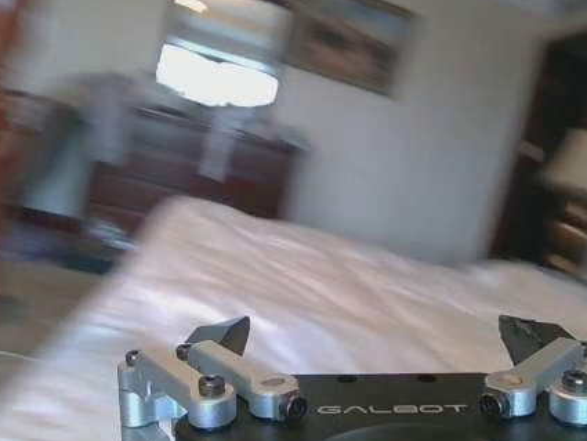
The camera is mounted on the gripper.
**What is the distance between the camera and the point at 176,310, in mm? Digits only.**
769

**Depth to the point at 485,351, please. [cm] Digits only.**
93.4

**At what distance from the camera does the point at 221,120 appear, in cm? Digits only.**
313.1

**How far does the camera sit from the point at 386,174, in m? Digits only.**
3.822

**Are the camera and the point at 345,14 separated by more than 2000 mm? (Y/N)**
Y

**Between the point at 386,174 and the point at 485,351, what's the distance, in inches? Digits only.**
116.5

